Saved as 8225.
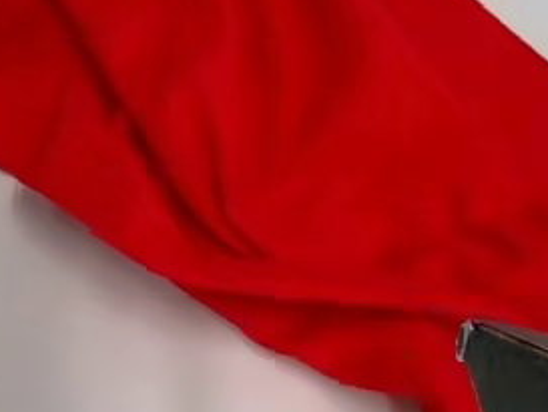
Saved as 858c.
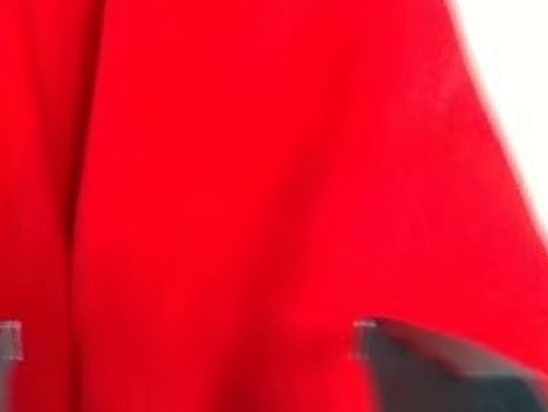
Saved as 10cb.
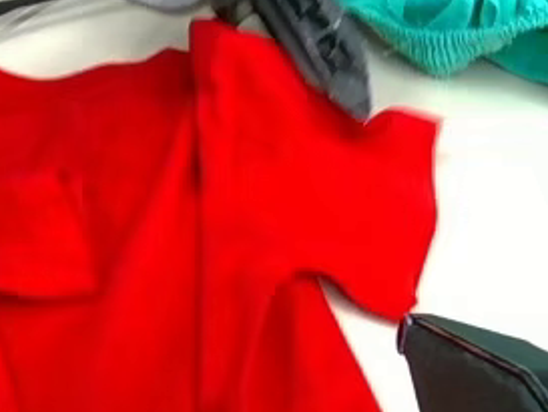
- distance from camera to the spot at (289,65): 36 cm
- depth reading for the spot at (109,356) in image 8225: 21 cm
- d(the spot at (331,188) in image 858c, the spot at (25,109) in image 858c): 6 cm
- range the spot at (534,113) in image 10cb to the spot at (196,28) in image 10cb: 17 cm
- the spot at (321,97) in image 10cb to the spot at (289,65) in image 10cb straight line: 2 cm
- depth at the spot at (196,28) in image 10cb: 36 cm
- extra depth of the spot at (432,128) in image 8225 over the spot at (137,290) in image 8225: 5 cm
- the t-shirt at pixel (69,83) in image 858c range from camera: 15 cm
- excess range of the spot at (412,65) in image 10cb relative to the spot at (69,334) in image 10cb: 19 cm
